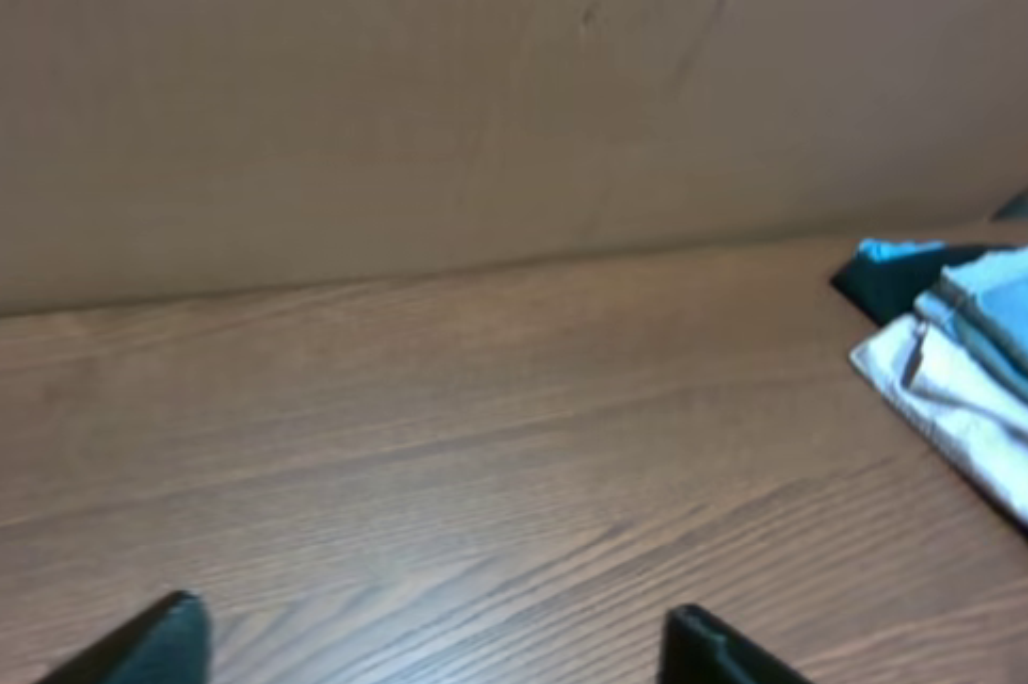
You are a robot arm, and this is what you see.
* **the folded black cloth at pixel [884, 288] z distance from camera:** 0.688 m
